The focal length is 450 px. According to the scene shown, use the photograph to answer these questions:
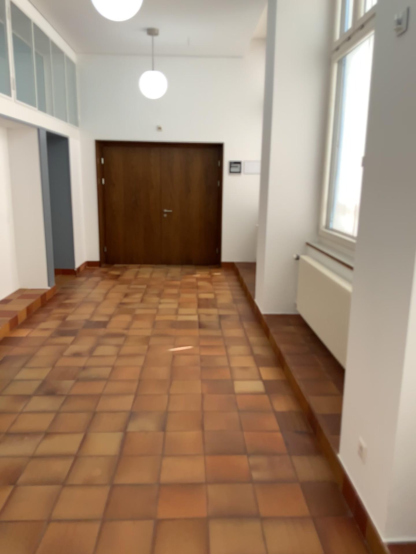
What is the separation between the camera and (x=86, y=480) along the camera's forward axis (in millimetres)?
2387

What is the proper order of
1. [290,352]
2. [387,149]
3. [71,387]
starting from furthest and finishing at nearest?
[290,352], [71,387], [387,149]

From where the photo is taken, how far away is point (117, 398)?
328 cm

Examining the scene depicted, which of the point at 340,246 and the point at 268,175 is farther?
the point at 268,175

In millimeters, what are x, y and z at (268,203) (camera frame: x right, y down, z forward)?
(660, -725, 4855)

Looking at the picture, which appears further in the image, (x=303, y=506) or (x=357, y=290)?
(x=303, y=506)

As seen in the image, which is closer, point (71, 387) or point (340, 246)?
point (71, 387)

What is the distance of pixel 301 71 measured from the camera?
182 inches

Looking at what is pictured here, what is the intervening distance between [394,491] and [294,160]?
3.58 meters

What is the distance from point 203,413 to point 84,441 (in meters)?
0.81

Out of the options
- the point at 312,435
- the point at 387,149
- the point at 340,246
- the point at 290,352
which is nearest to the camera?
the point at 387,149

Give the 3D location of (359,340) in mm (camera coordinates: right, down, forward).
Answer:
(697, 315, 2068)

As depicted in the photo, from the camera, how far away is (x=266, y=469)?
8.22 feet

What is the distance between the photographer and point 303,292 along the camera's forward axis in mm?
4574

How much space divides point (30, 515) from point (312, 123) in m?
4.22

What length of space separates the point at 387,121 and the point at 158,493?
206cm

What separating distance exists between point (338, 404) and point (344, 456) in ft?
2.39

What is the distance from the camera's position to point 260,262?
496 cm

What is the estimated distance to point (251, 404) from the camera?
324cm

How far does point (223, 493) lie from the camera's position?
2.31 meters

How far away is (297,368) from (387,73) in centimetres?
239

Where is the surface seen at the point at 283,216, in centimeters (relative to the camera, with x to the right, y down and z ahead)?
(83, -59, 488)

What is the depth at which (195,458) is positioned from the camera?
2.59m
